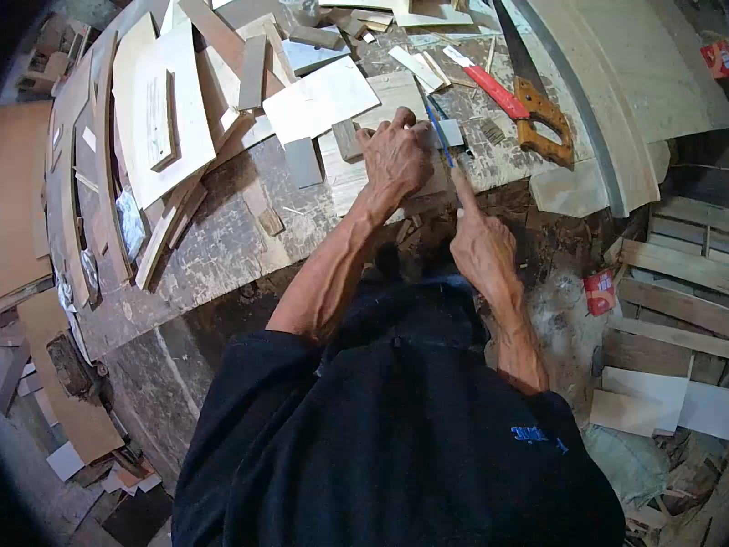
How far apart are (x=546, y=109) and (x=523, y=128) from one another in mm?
71

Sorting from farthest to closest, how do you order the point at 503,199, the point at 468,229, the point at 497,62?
the point at 503,199, the point at 497,62, the point at 468,229

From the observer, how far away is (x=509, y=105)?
0.35m

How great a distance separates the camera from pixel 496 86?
34.9 centimetres

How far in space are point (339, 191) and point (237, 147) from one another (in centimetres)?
20.9

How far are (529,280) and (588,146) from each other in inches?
41.43

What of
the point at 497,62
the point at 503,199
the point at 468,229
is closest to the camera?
the point at 468,229

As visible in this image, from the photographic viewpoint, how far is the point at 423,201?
1.370 feet

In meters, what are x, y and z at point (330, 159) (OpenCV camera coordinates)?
(-0.054, -0.172, 0.397)

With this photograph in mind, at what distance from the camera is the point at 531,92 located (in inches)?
13.53

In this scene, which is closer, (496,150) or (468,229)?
(468,229)

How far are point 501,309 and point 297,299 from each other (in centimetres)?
22.6

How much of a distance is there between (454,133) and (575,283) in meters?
1.39

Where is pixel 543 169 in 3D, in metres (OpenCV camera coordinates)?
(0.306, -0.182, 0.387)

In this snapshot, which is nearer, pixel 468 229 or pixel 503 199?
pixel 468 229

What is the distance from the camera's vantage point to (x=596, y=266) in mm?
1202

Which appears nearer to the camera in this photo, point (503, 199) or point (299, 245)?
point (299, 245)

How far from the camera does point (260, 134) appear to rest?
1.342 ft

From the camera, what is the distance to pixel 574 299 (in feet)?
4.14

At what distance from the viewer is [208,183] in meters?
0.44

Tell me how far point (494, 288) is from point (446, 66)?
38.3cm

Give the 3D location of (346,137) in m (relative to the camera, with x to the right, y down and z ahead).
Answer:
(-0.030, -0.198, 0.374)

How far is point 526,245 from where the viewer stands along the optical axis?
125.9 centimetres
